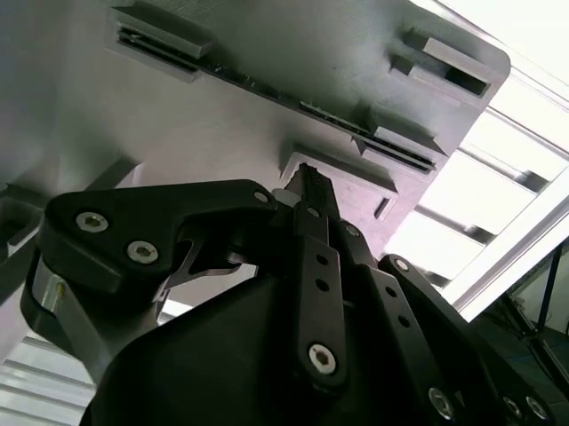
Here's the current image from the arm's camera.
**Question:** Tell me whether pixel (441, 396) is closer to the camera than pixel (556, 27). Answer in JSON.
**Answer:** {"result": true}

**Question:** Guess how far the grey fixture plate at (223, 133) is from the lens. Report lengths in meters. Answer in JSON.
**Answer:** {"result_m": 0.171}

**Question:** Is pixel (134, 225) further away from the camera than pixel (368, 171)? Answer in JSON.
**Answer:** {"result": false}

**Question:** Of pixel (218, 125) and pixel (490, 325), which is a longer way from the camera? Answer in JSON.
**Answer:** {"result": "pixel (490, 325)"}

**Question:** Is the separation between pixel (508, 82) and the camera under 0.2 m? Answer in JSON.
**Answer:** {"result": true}

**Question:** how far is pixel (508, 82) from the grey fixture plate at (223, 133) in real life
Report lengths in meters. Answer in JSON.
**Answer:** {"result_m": 0.135}

